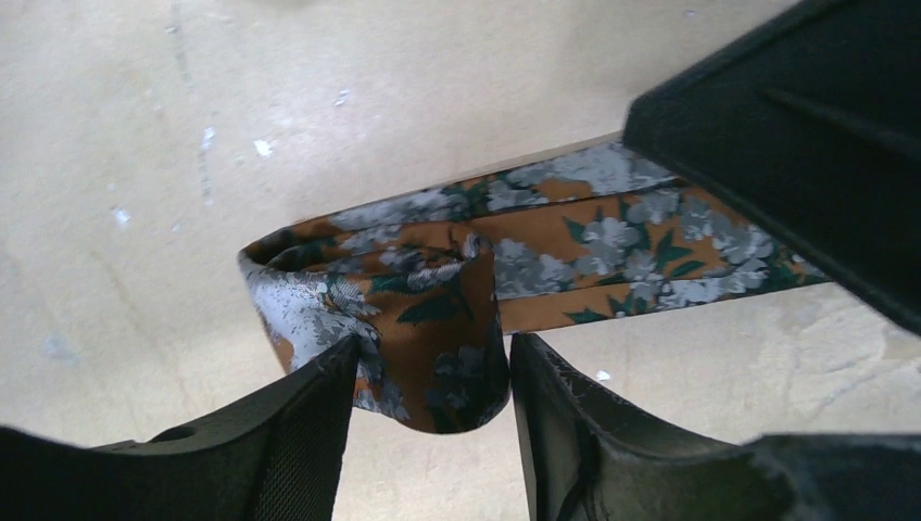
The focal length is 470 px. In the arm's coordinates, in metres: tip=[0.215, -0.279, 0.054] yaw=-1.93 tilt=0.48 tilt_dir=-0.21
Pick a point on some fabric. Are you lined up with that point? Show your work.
Fabric: at (573, 239)
Spot straight below the gripper: (443, 343)
Gap right in the image ~ 0.044 m
Gap up in the image ~ 0.025 m
Image right, in the arm's axes = (cos(yaw), sin(yaw)) = (cos(-1.93), sin(-1.93)) = (-0.352, -0.936)
Image up, in the arm's axes = (-sin(yaw), cos(yaw)) = (0.936, -0.352)
Move = gap right * image right + gap up * image up = 0.044 * (-0.352, -0.936) + 0.025 * (0.936, -0.352) = (0.008, -0.050) m
New position = tip + move = (0.215, -0.279) + (0.008, -0.050) = (0.223, -0.329) m
Length of the move = sqrt(0.008**2 + (-0.050)**2) = 0.051 m
Lined up (within 0.02 m)? 0.051 >= 0.02, so no
